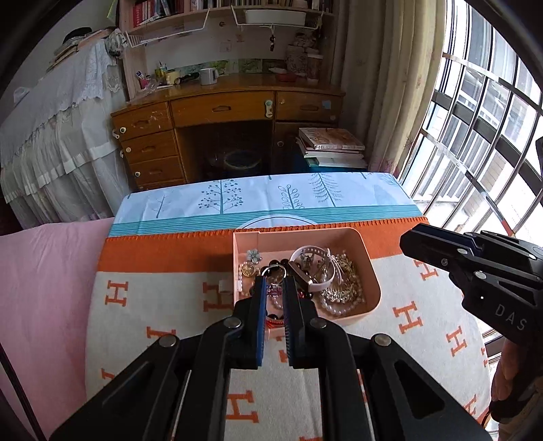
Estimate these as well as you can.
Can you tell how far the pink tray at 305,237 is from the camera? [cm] about 29.1 cm
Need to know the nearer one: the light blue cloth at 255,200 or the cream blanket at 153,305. the cream blanket
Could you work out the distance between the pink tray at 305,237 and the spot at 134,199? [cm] about 37.2 cm
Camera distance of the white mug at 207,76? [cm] about 79.5 cm
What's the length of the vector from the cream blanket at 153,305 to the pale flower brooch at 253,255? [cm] about 16.4 cm
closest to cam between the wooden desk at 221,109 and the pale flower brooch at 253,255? the pale flower brooch
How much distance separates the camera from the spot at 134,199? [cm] about 38.7 cm
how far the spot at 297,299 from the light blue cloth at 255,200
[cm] about 30.5 cm
